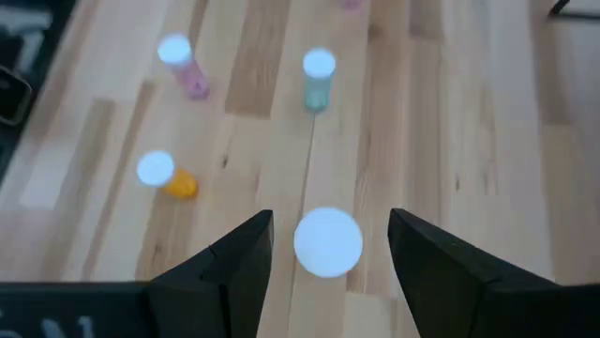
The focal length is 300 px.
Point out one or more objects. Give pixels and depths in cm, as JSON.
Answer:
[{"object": "small greenish bottle", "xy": [319, 79], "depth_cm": 24.2}, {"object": "small orange bottle", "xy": [165, 176], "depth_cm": 21.3}, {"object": "large white-capped bottle", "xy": [327, 241], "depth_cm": 19.7}, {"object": "small pink bottle", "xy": [183, 64], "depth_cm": 24.4}]

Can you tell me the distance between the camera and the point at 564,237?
26.5cm

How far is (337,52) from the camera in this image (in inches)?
12.47

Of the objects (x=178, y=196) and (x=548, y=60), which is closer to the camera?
(x=178, y=196)

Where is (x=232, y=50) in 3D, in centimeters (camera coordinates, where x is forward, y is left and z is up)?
(31.6, 7.5, 12.5)

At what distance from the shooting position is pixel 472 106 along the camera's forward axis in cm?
30.0

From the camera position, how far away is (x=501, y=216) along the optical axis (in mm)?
270

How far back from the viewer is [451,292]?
2.68 inches

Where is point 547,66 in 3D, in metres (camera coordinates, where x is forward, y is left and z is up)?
(0.315, -0.255, 0.109)

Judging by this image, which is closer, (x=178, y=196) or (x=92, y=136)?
(x=178, y=196)

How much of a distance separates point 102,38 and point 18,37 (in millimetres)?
69

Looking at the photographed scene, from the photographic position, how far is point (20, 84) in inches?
10.93

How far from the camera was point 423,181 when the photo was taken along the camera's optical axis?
0.912ft

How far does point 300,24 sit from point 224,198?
20.1 centimetres

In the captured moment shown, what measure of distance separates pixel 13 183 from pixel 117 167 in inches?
3.66

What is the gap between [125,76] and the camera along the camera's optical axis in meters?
0.30

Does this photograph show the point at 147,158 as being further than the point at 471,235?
No

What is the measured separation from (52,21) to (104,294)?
41.8 centimetres
